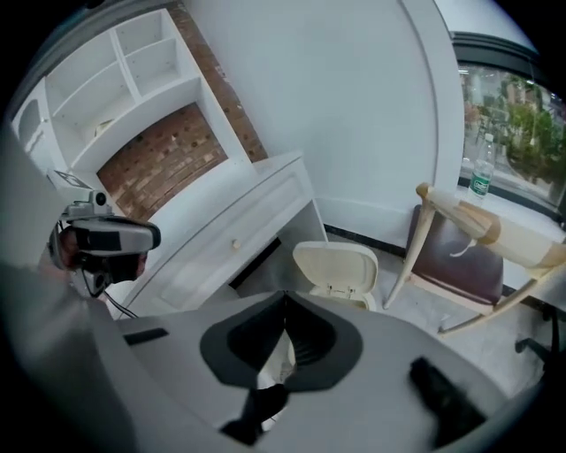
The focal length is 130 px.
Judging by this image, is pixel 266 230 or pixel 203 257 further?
pixel 266 230

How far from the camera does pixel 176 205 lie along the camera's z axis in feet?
2.109

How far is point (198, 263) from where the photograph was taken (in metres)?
0.271

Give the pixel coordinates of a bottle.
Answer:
(479, 178)

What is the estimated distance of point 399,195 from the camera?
0.498 meters

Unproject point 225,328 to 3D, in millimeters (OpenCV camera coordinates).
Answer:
(-27, 47, 49)

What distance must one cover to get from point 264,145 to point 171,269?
3.378 feet

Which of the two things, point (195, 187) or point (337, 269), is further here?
point (195, 187)

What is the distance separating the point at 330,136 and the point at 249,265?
3.656ft

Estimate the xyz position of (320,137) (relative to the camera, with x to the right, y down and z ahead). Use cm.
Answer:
(18.4, -45.1, 60.6)

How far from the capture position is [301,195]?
0.419 metres

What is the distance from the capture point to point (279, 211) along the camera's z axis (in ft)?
1.256

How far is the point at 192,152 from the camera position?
687 millimetres

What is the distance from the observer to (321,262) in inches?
12.01

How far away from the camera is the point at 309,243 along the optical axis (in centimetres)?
25.8

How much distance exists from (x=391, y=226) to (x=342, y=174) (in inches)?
15.60

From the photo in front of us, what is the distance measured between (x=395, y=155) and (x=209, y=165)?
1.022 meters

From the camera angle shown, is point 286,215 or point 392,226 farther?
point 392,226
